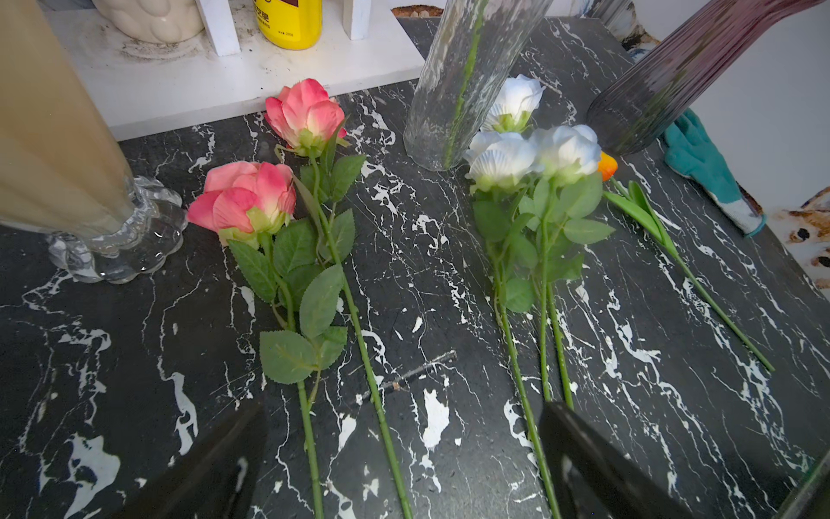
- Tell me how the hand must move, in its own frame, to be at the white fabric roses @ (497, 162). Roughly is fine.
- 97 mm right, 30 mm up, 252 mm forward
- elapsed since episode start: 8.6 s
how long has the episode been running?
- 8.6 s
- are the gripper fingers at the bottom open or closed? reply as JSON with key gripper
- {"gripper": "open"}
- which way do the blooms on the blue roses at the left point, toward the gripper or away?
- they're pink, not blue; blooms point away
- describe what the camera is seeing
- Artificial-looking pink and white flowers and an orange one lie on a black marble-patterned surface, with glass vases, a white shelf and a teal and white glove around them.
